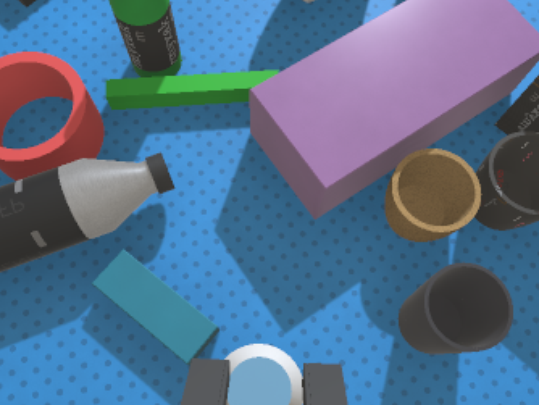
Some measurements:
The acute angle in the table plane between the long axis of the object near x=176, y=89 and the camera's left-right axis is 5 deg.
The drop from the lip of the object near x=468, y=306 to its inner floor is 0.07 m.
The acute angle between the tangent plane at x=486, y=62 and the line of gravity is 90 deg.
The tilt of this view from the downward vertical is 22 deg.
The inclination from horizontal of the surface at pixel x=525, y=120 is 90 deg.
